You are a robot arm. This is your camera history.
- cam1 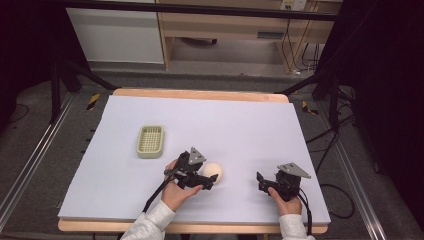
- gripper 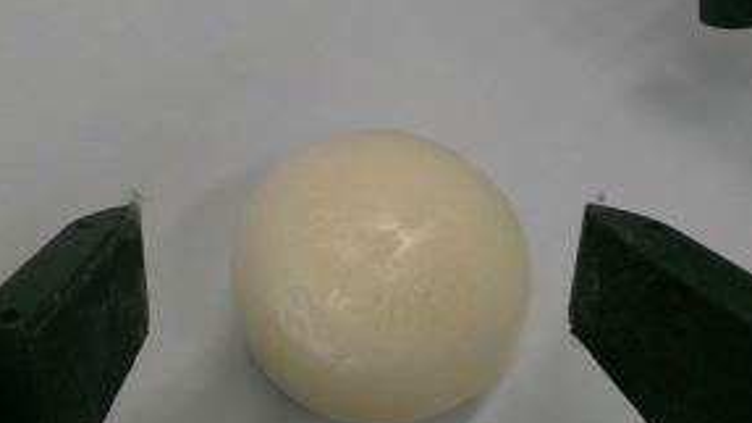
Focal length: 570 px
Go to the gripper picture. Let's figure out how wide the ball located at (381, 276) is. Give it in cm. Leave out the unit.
6.6
